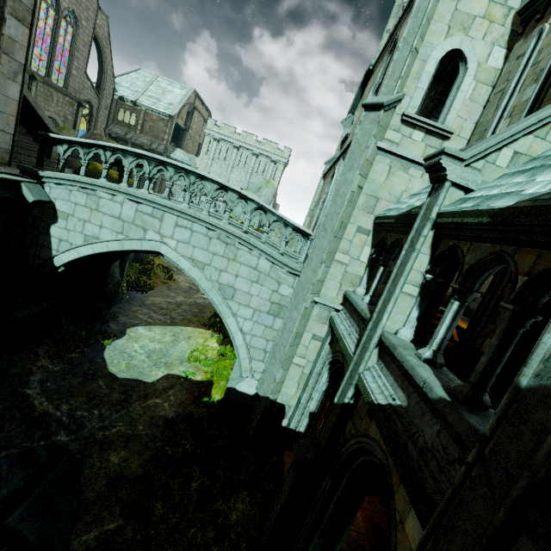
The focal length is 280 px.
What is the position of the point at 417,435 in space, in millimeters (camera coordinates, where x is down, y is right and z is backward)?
(2070, 1847, -3570)

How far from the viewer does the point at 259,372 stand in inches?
375

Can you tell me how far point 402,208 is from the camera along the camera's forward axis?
6762 mm

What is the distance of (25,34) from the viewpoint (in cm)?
827

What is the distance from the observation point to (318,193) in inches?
595

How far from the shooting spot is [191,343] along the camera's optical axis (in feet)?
45.3

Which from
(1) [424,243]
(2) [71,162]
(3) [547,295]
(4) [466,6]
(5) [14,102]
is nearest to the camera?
(3) [547,295]

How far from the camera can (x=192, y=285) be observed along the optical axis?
75.0ft

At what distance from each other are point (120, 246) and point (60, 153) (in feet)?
11.1

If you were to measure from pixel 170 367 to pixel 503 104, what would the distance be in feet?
45.8

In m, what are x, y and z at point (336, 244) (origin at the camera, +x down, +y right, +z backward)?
(-0.93, 1.80, -8.19)

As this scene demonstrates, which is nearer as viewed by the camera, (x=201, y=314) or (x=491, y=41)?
(x=491, y=41)

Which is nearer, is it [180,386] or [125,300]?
[180,386]

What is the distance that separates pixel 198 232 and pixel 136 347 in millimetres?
7187

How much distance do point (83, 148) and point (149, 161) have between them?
2093 millimetres

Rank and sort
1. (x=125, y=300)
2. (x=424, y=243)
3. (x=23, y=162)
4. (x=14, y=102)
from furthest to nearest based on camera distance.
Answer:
1. (x=125, y=300)
2. (x=23, y=162)
3. (x=14, y=102)
4. (x=424, y=243)

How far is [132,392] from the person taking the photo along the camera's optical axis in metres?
10.2

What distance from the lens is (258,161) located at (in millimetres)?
44469

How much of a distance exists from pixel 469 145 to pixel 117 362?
13.9 m

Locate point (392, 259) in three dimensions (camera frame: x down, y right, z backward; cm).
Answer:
(-41, 301, -711)

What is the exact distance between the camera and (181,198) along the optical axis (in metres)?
11.7

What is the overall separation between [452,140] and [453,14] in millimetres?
3066

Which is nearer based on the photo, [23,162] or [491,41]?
[491,41]
